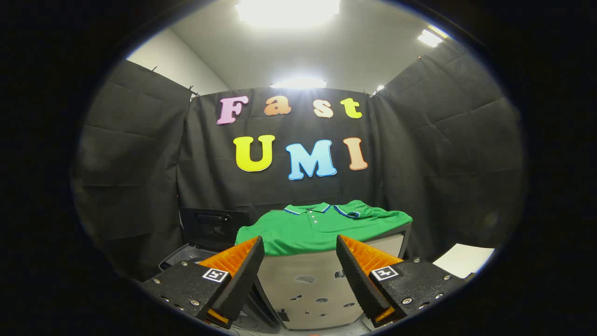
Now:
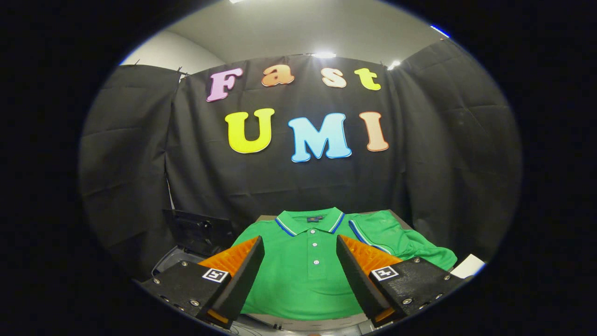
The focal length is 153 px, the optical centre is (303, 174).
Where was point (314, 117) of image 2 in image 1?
[306, 143]
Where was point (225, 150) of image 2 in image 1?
[232, 168]
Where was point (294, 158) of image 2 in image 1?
[290, 177]
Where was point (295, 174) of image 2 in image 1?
[291, 189]
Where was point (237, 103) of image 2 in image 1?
[243, 128]
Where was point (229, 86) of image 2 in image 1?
[237, 112]
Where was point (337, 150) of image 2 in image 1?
[325, 169]
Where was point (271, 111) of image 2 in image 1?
[272, 137]
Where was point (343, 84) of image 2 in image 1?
[330, 114]
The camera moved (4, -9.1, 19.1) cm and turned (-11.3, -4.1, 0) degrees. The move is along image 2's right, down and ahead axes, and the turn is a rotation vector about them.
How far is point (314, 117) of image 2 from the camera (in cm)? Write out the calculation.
In image 1: (306, 143)
Lens distortion: too large to triangulate
Depth by eye ≈ 86.4 cm
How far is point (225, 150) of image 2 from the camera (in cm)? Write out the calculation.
In image 1: (232, 168)
Lens distortion: too large to triangulate
Depth by eye ≈ 85.5 cm
